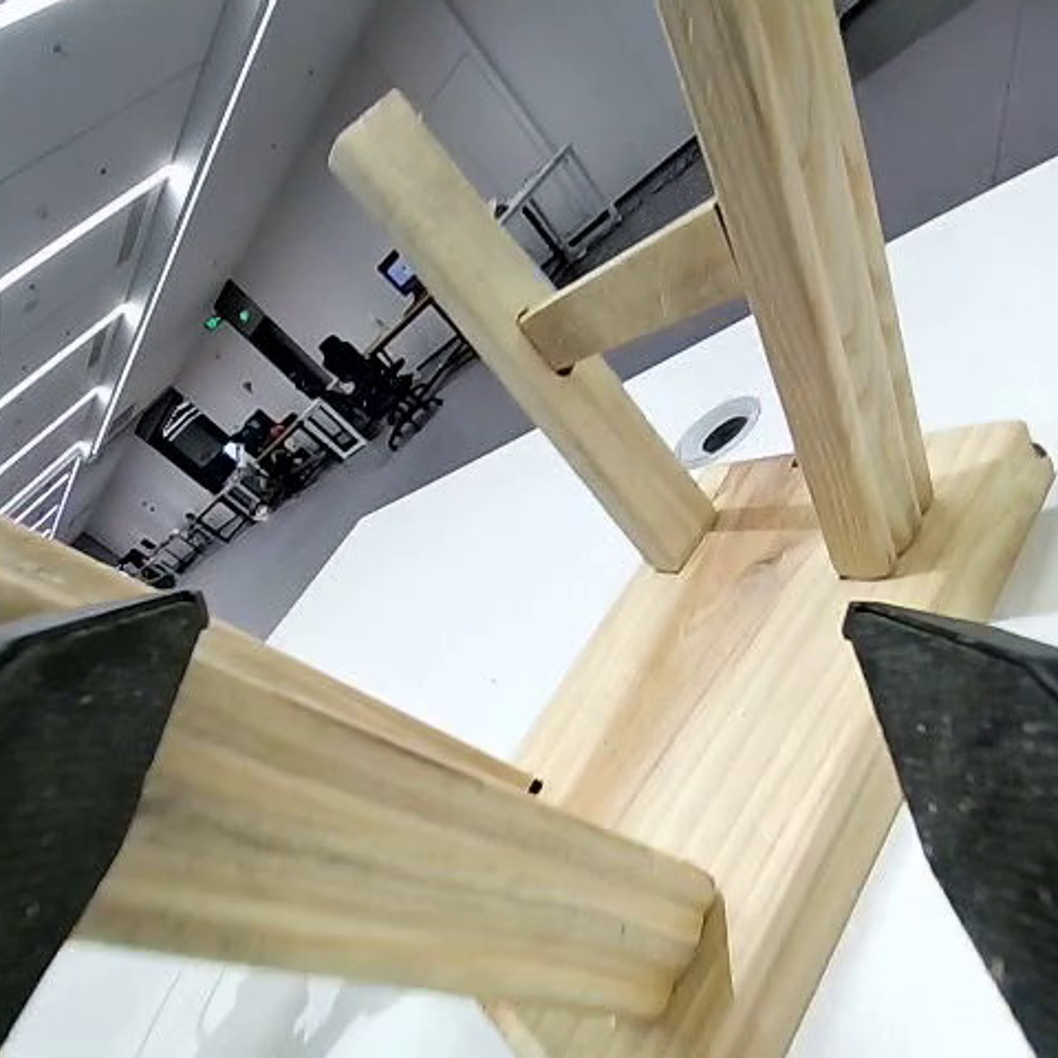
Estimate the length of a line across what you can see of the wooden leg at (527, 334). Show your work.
Physical span ≈ 20.4 cm
Opposite edges: (358, 121), (695, 546)
Span in the image = √((695 − 358)² + (546 − 121)²) = 542 px
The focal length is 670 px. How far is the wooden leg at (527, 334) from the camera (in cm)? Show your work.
Distance from the camera = focal length × physical span / span in the image = 670 × 20.4 / 542 = 25.2 cm
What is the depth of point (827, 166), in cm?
15.2
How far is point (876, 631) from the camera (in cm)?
8.9
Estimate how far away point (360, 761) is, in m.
0.122
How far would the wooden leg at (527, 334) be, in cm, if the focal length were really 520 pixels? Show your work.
Distance from the camera = focal length × physical span / span in the image = 520 × 20.4 / 542 = 19.6 cm
